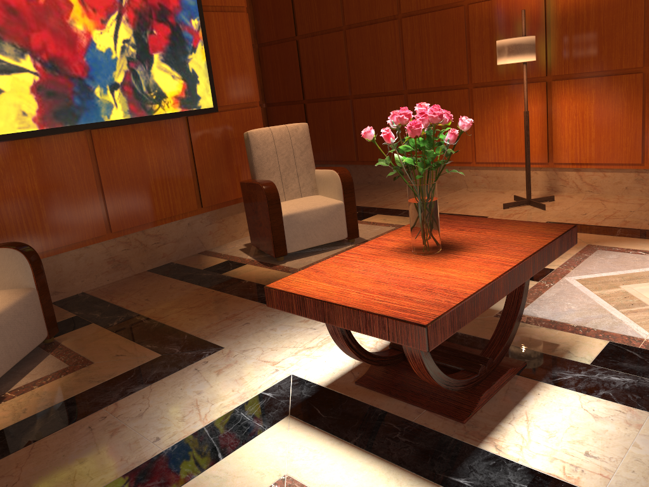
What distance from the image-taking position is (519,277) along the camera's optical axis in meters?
2.03

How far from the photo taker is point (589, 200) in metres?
4.94

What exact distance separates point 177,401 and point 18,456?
24.2 inches

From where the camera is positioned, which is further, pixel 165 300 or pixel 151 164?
pixel 151 164

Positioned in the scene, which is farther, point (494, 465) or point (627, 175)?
point (627, 175)

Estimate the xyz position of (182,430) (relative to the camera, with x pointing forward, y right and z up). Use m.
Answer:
(2.19, -0.55, -0.81)

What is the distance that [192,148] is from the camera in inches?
181

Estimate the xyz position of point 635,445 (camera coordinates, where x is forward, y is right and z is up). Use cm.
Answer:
(181, 100, -72)

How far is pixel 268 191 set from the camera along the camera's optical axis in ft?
13.4

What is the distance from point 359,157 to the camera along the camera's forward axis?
693cm

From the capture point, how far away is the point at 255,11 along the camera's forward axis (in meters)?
7.55

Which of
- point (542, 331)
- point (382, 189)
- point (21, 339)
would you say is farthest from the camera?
point (382, 189)

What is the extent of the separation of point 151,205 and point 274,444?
273cm

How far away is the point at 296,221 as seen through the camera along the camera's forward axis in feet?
13.7

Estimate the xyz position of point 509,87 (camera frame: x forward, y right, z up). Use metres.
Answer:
(5.41, 1.78, 1.29)

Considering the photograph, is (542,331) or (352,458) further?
(542,331)

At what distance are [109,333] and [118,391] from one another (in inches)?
29.8

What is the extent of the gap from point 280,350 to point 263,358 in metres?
0.10

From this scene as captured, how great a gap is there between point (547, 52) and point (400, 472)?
14.5ft

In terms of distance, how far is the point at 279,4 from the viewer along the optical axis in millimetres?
7217

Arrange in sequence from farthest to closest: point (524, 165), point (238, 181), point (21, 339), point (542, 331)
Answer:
point (524, 165) → point (238, 181) → point (21, 339) → point (542, 331)

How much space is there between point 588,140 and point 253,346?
3.75 metres

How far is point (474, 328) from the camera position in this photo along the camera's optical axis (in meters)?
2.76
